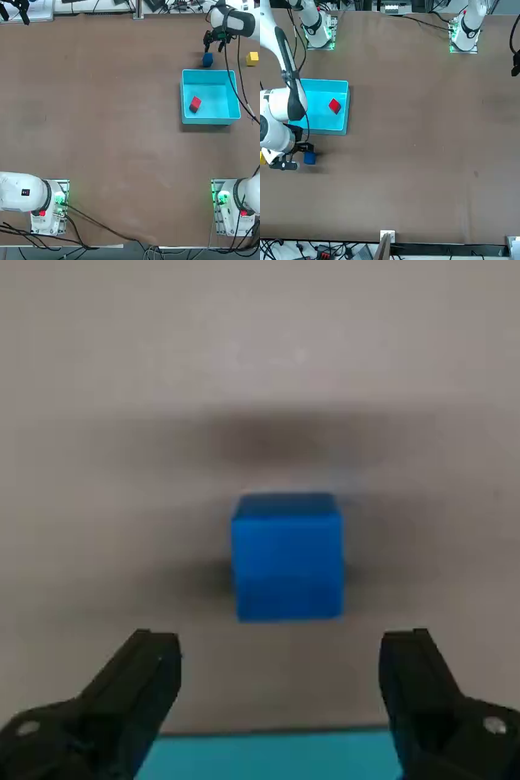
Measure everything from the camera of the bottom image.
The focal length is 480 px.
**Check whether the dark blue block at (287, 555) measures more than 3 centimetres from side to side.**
yep

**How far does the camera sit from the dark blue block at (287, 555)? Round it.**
21 centimetres

